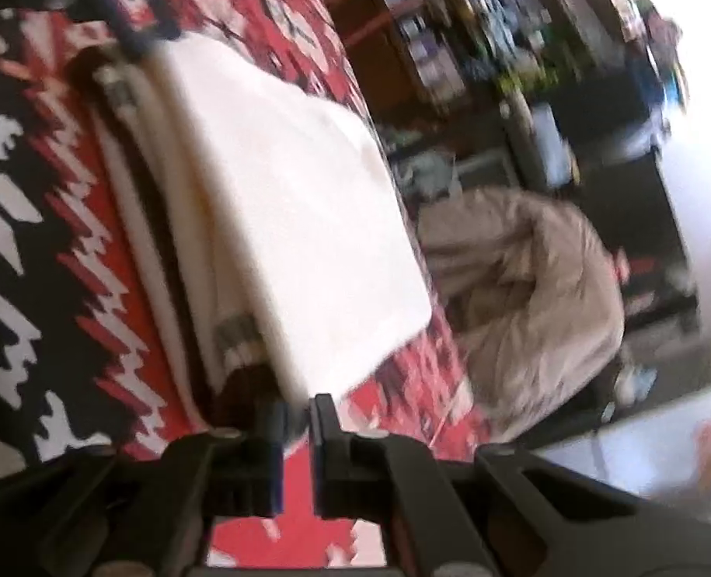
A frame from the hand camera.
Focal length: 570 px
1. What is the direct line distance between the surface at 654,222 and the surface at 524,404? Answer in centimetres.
roughly 123.5cm
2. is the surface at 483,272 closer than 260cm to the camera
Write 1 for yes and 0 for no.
1
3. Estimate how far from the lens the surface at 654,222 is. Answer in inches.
roughly 74.8in
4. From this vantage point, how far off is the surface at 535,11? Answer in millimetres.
roughly 1936mm
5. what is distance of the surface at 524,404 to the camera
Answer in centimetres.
roughly 105.2cm
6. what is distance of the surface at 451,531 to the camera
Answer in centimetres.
roughly 6.6cm
